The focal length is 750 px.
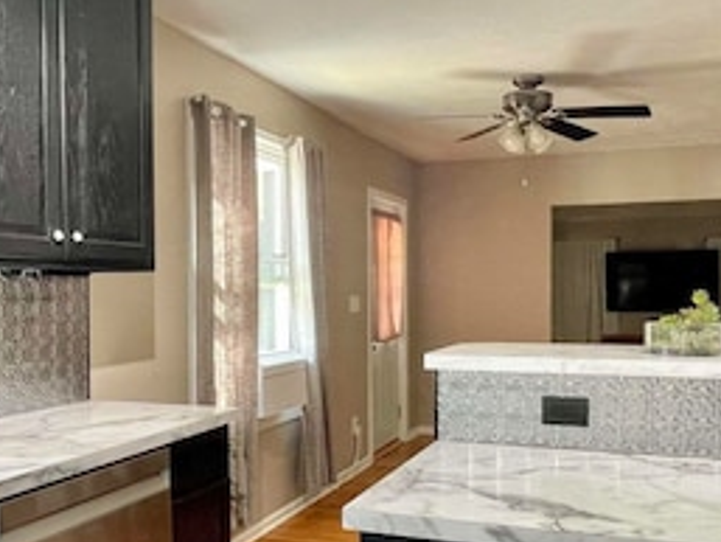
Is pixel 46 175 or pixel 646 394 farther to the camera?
pixel 46 175

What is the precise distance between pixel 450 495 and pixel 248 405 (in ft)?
7.61

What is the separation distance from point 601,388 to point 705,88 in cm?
320

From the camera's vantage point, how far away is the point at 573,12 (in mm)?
3153

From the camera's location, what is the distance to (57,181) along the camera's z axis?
2301mm

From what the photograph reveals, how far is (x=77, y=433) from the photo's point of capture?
224 cm

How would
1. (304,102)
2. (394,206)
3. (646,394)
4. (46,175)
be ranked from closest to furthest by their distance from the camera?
(646,394), (46,175), (304,102), (394,206)

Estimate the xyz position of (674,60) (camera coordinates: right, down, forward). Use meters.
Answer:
(1.64, -1.08, 3.84)

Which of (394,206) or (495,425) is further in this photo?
(394,206)

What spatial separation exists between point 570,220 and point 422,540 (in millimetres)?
5682

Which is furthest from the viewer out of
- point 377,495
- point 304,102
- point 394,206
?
point 394,206

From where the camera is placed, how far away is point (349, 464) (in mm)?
5227

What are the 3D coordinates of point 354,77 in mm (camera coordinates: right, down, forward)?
(-13, -1047, 4173)

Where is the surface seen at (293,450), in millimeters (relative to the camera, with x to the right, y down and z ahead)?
(-382, 1075, 4421)

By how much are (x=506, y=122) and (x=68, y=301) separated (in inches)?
98.5

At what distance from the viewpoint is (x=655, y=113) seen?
4.97m

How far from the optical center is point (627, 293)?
6615 mm

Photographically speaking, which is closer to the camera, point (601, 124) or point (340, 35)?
point (340, 35)

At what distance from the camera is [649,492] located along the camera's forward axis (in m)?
1.48

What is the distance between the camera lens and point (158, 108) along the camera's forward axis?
3305 millimetres

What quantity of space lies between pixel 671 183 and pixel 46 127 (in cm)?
522

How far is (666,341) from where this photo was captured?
191cm

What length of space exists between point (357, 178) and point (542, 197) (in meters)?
1.87
